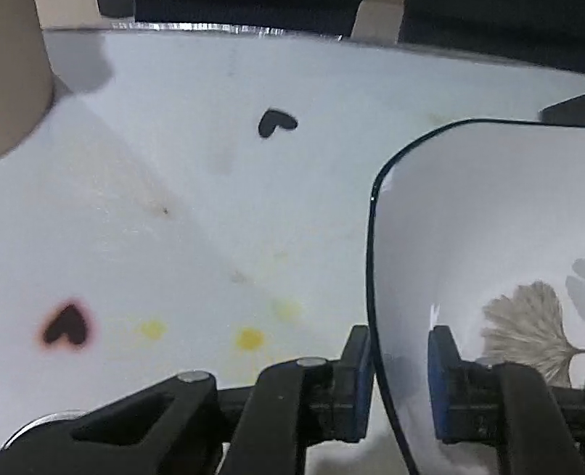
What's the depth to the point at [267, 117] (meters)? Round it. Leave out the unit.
0.38
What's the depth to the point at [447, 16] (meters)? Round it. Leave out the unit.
0.77
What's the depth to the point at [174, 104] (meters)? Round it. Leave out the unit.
0.39
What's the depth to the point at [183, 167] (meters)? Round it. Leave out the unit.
0.35
